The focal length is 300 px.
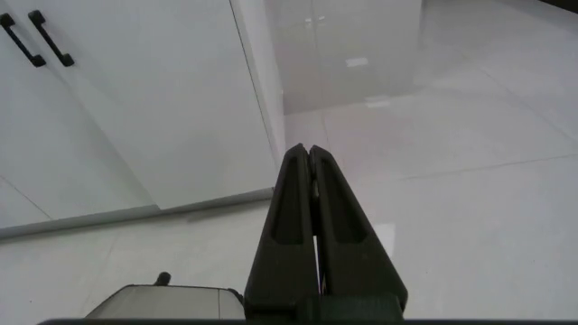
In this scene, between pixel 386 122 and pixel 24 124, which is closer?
pixel 24 124

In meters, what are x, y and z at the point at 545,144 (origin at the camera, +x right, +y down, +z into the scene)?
(0.804, -0.062, 0.923)

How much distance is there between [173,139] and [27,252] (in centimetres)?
78.4

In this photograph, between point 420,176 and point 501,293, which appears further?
point 420,176

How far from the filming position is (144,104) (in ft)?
2.206

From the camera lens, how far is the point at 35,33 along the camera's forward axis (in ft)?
1.939

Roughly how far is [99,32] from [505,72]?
4.632ft

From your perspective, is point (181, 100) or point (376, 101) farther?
point (376, 101)

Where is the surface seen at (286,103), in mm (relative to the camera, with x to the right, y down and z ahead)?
(-5, -276, 1349)

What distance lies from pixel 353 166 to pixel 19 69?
0.911m

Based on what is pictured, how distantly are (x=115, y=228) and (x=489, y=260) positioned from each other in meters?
1.123

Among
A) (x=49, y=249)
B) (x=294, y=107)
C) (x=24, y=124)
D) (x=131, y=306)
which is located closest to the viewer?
(x=131, y=306)

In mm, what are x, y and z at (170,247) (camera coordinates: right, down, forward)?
(-365, 259, 922)

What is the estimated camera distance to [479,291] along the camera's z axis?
671 millimetres

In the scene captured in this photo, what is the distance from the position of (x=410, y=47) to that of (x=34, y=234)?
1613 millimetres

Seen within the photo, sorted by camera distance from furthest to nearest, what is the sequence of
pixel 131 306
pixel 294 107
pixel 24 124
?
pixel 294 107, pixel 24 124, pixel 131 306

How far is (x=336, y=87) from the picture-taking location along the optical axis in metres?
1.310

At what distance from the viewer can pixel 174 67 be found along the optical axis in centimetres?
62.2

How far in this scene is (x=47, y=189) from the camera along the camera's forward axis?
2.889 ft

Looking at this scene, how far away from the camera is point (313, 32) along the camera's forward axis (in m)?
1.151

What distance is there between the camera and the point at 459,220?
79.8 cm

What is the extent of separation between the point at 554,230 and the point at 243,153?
31.40 inches

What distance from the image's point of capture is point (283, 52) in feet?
3.923
